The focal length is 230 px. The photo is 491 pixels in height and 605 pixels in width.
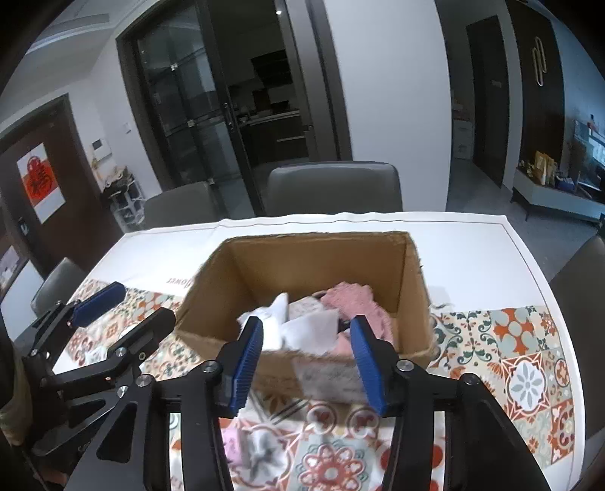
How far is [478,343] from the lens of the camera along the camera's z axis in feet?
0.843

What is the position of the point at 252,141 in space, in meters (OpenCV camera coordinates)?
(-0.822, -1.803, 3.155)

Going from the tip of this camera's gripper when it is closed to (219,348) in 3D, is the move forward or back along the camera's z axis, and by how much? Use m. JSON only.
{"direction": "forward", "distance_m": 0.049}

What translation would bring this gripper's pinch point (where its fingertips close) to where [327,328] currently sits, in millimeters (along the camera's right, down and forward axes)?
(22, 37, 114)

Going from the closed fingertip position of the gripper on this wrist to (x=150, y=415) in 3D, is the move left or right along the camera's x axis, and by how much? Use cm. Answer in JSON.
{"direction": "left", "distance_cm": 5.2}

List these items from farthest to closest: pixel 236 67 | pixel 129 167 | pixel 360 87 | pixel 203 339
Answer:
pixel 236 67 → pixel 129 167 → pixel 360 87 → pixel 203 339

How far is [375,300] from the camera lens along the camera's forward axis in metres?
0.314

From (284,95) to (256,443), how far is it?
384.4 cm

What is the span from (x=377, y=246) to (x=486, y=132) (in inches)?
127.62

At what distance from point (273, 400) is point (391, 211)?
1.610ft

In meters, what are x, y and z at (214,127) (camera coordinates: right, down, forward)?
(-0.652, -0.947, 1.368)

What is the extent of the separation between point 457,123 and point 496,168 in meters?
0.900

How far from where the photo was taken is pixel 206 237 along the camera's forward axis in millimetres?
627

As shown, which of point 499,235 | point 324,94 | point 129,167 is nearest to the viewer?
point 499,235

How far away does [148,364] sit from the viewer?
330 mm

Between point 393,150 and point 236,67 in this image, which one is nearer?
point 393,150

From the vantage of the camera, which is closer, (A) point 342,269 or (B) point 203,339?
(B) point 203,339

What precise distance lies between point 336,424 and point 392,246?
224 millimetres

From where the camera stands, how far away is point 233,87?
2.846 meters

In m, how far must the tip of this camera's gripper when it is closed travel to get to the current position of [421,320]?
0.102

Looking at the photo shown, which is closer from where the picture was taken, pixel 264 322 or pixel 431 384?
pixel 431 384

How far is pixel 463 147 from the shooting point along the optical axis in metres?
2.474

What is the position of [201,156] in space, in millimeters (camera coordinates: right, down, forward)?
(-783, -777, 1502)

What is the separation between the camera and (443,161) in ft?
3.609

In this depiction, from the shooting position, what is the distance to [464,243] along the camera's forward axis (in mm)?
413

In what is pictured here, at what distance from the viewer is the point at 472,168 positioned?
2388 mm

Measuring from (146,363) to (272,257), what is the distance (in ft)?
1.078
